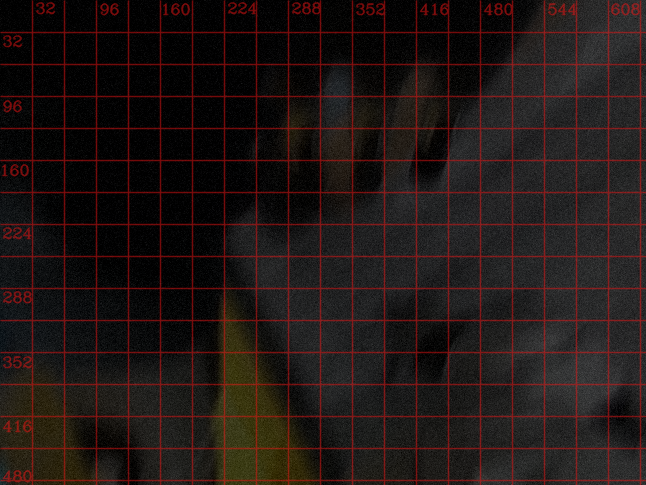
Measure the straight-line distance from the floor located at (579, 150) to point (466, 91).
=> About 49.5 centimeters.
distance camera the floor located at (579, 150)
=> About 49.7 centimeters.
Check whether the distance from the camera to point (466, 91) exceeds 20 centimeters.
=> No.
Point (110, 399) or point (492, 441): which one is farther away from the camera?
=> Point (492, 441).
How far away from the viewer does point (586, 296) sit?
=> About 46.5 centimeters.
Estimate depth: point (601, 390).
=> About 25.0 centimeters.
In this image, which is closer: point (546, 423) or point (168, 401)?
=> Point (168, 401).
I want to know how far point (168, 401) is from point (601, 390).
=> About 29.5 centimeters.
